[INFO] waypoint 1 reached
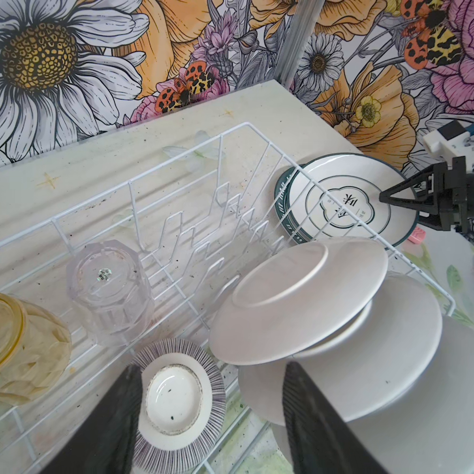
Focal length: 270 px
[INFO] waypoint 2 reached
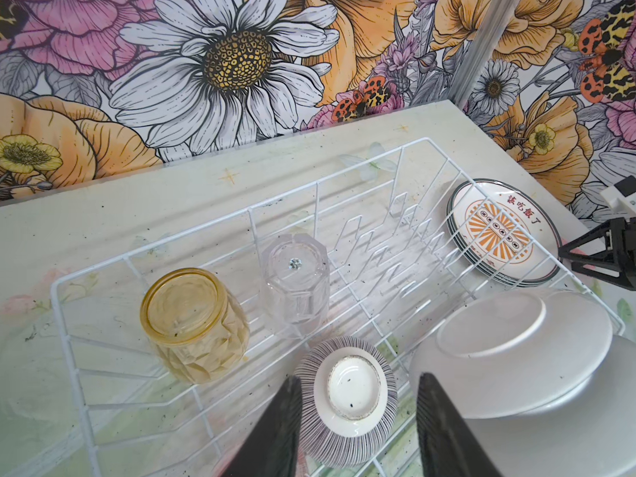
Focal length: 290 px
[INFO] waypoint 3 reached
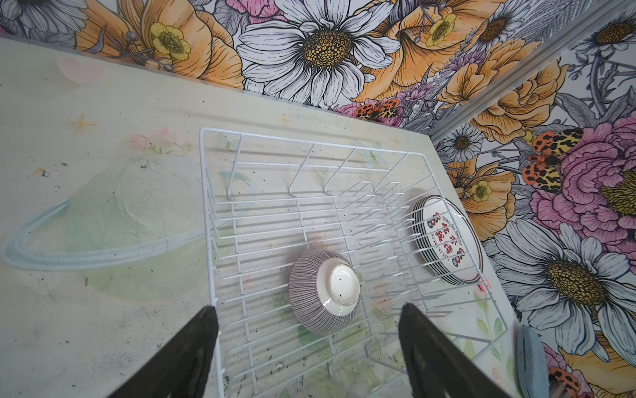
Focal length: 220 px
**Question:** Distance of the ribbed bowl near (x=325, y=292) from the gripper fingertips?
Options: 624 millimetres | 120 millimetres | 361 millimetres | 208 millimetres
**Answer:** 208 millimetres

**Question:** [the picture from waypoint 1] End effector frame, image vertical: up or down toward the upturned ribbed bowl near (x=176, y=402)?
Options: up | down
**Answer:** down

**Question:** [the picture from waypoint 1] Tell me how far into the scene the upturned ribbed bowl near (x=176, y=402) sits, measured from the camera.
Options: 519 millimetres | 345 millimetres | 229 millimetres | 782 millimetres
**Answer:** 229 millimetres

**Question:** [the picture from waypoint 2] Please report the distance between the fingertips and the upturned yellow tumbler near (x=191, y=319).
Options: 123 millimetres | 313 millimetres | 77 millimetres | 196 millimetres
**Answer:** 196 millimetres

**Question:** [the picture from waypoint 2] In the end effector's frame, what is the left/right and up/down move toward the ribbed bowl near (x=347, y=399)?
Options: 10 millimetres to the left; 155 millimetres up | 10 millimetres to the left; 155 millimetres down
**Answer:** 10 millimetres to the left; 155 millimetres down

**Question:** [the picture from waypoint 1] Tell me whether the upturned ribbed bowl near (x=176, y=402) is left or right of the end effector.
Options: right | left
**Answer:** left

